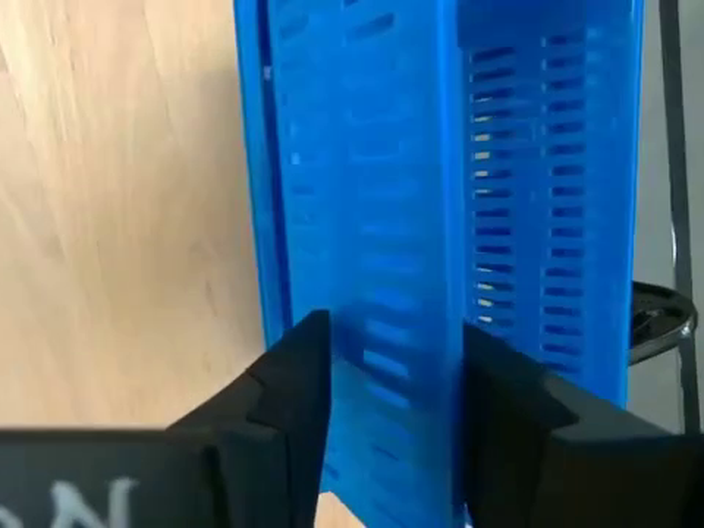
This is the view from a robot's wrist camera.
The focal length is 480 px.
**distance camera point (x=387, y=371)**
Around 3.6 inches.

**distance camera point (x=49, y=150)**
Around 6.1 inches.

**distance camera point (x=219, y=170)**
Around 7.0 inches.

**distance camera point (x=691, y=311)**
Around 9.5 inches.

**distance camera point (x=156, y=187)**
Around 6.7 inches.

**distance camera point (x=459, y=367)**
Around 3.2 inches.

